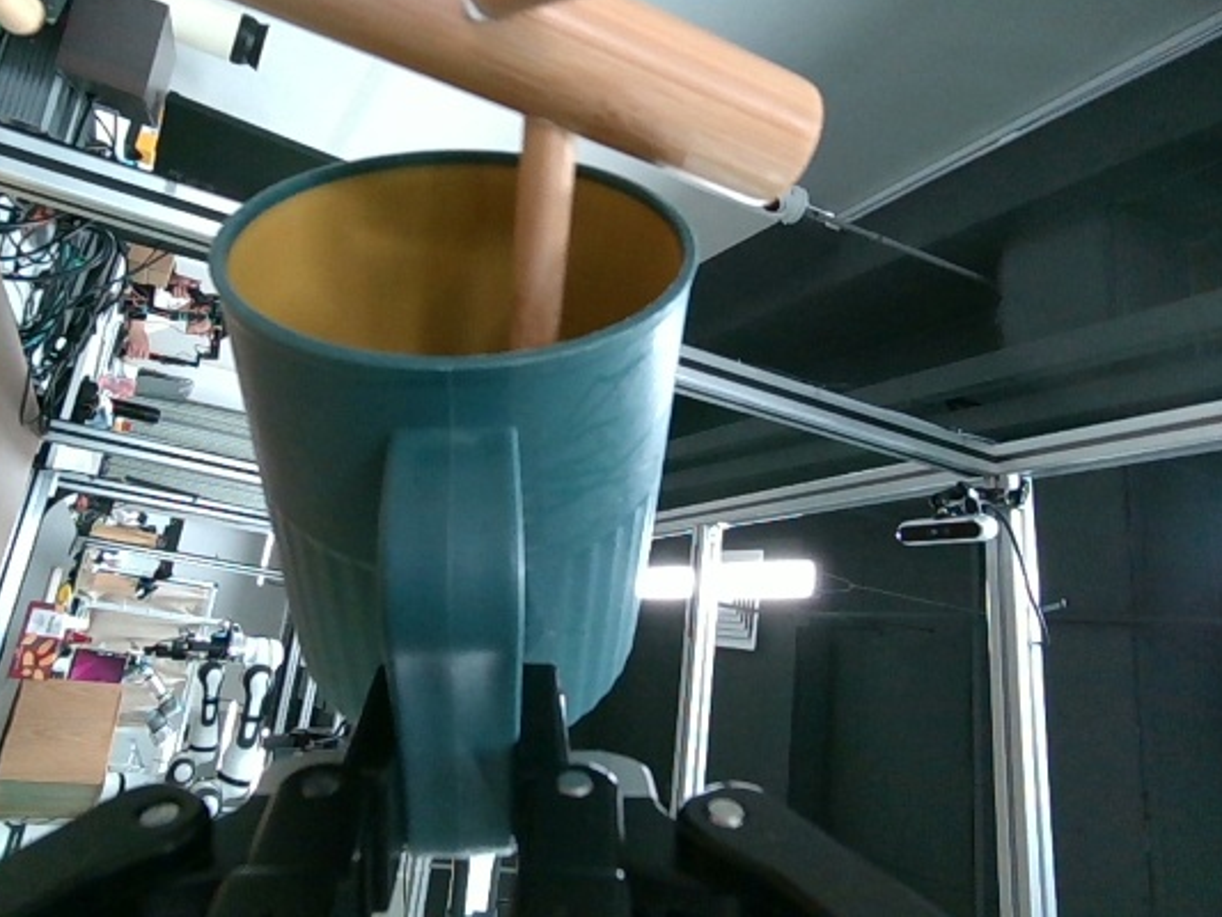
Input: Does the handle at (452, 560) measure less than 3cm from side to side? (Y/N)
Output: Y
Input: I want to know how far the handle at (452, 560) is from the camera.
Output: 11cm
